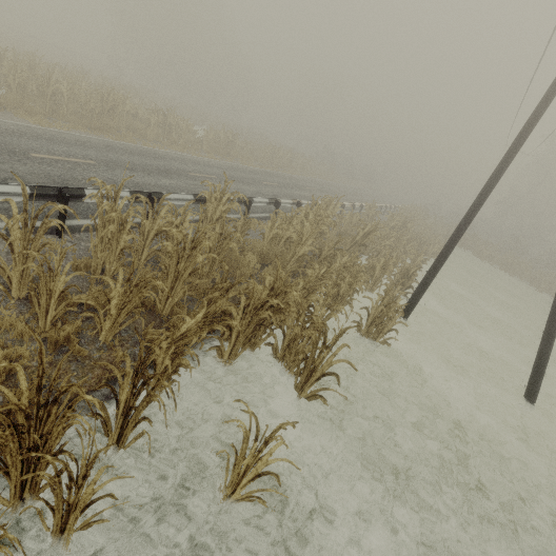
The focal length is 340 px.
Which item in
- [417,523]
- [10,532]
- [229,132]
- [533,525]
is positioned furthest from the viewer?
[229,132]

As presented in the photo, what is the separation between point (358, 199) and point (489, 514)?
28.2 meters

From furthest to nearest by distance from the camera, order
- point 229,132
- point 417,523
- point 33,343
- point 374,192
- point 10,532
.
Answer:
point 374,192, point 229,132, point 417,523, point 33,343, point 10,532

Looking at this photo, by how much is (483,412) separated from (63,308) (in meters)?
9.27

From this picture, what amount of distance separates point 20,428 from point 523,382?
43.6 ft

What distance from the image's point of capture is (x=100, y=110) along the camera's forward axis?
16.0 metres

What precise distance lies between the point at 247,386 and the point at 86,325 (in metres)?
2.69

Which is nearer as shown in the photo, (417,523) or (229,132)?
(417,523)

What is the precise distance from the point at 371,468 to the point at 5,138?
1203cm

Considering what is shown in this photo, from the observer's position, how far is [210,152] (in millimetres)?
21870

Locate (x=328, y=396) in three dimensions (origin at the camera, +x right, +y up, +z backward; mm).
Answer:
(963, -2236, -6526)

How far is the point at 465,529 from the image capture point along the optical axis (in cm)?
519

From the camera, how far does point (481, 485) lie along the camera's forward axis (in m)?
6.12

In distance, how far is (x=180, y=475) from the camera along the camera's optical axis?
4209 millimetres

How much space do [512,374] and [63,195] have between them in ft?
45.2

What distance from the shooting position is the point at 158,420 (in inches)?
184

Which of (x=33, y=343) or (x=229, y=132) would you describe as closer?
(x=33, y=343)

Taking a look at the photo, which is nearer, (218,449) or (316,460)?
(218,449)

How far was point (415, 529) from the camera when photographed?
16.0 ft

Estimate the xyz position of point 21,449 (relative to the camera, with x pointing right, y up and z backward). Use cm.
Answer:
(-204, -135, -281)

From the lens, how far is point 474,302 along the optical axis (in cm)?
1832
